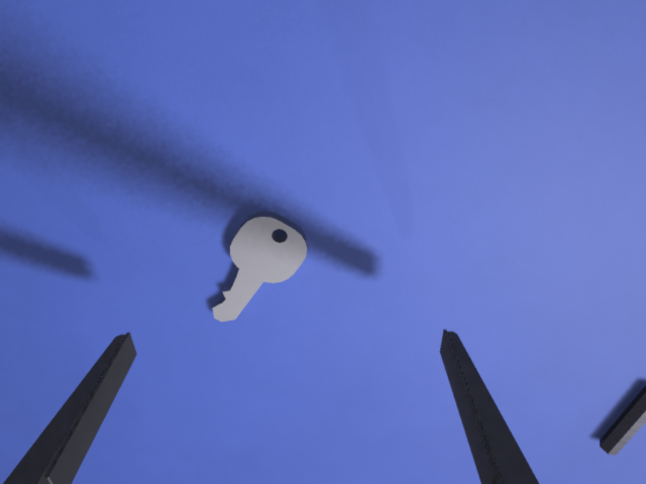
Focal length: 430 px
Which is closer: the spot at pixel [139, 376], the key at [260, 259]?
the key at [260, 259]

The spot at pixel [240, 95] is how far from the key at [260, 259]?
4.1cm

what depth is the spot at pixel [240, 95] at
9.5cm

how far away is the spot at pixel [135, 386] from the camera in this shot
14.0cm

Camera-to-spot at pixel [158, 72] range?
9.2cm

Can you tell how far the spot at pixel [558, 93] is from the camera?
9.4cm

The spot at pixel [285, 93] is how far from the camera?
9.4cm

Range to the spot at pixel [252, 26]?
8.8cm

